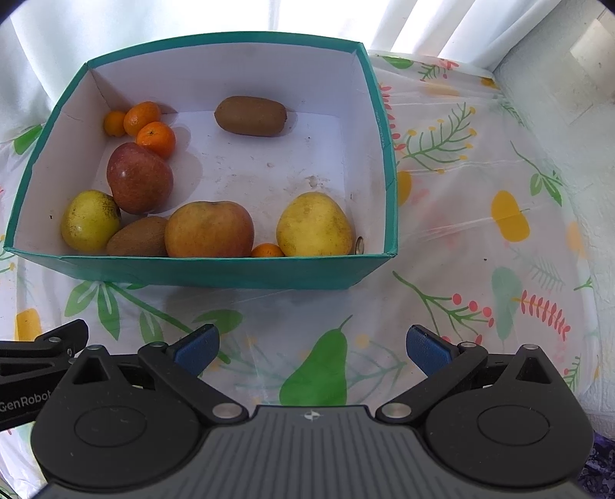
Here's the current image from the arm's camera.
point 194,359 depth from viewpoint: 9.7 cm.
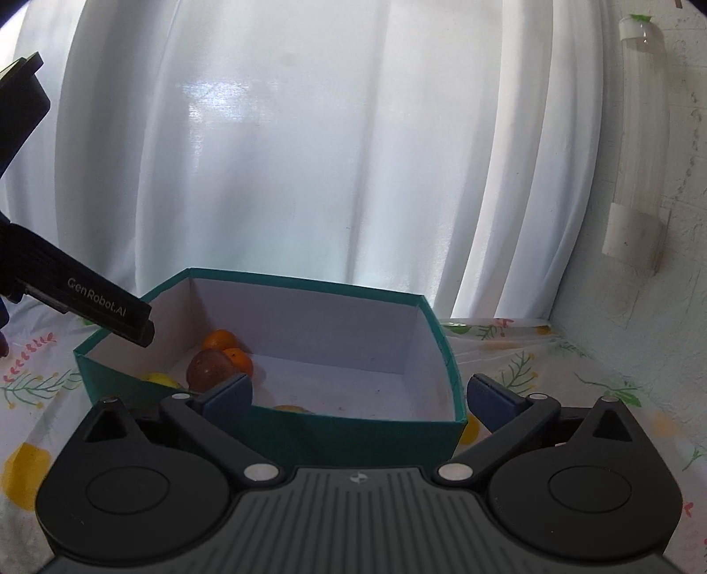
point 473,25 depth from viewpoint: 32.2 cm.
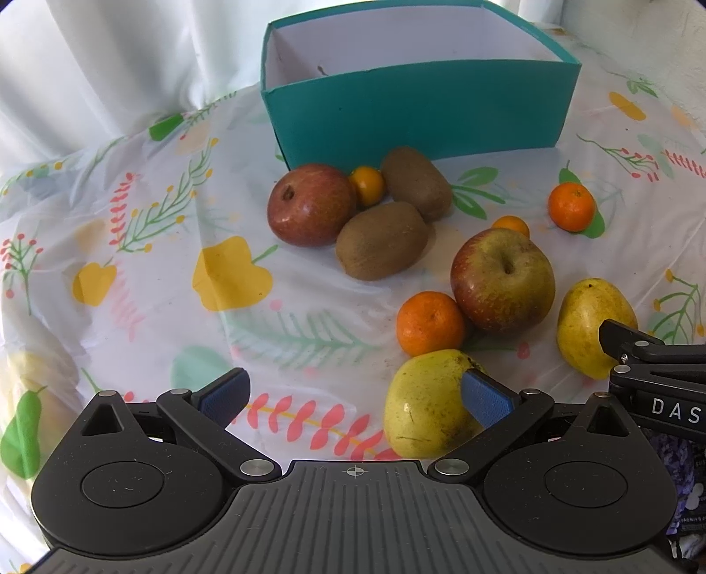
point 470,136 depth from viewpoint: 26.5 cm.
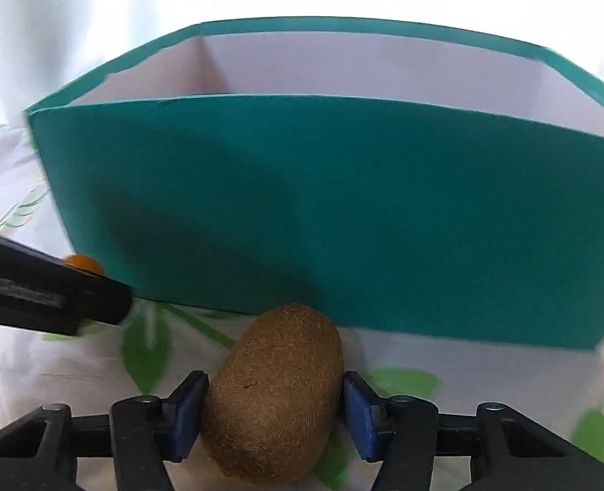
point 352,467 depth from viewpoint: 13.3 cm.
